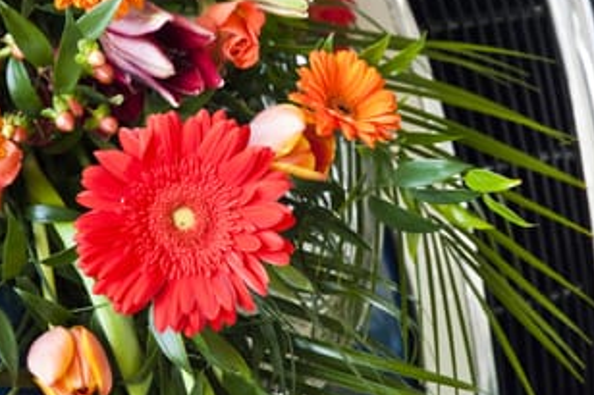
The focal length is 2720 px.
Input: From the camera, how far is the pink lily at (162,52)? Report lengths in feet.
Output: 5 feet.
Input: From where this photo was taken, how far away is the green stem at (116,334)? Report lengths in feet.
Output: 5 feet.
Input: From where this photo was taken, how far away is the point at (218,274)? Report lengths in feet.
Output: 4 feet.
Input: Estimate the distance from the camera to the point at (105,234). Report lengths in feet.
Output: 4 feet.
